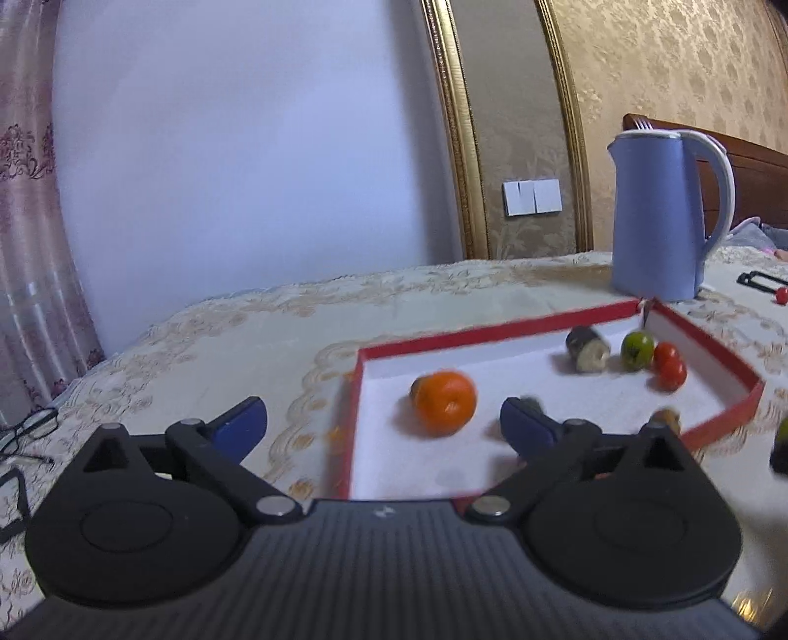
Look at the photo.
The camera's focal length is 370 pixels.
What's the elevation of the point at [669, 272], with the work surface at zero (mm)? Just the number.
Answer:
42
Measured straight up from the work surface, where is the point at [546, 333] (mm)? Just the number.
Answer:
21
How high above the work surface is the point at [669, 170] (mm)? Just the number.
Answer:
179
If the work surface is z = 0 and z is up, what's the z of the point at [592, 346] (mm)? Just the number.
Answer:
31
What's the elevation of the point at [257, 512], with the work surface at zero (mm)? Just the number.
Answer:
134
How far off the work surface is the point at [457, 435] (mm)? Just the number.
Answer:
0
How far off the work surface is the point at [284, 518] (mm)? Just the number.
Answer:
132
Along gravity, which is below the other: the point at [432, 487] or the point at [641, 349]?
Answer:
point at [432, 487]
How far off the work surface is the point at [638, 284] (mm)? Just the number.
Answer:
19
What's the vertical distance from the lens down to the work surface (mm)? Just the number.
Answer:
185
